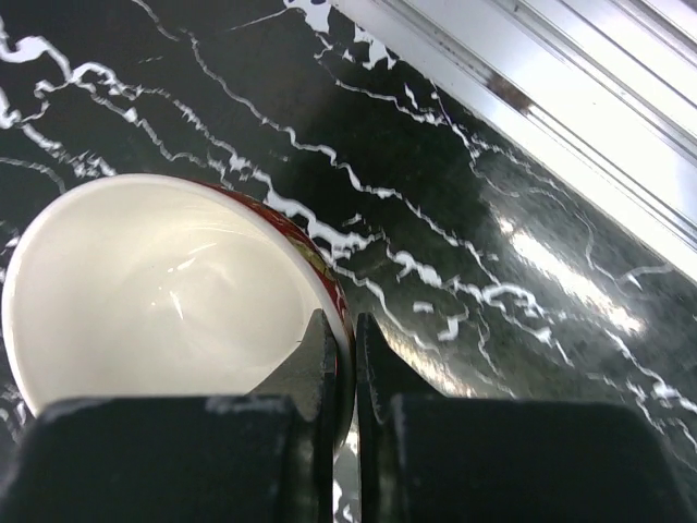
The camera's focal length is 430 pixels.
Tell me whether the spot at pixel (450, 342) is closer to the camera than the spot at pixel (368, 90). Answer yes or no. no
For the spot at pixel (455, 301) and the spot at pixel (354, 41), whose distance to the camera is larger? spot at pixel (455, 301)
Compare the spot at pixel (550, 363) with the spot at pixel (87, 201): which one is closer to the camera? spot at pixel (87, 201)
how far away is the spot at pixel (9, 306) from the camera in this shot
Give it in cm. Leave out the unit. 13.2
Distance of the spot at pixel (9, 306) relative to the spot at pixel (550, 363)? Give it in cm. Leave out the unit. 24.5
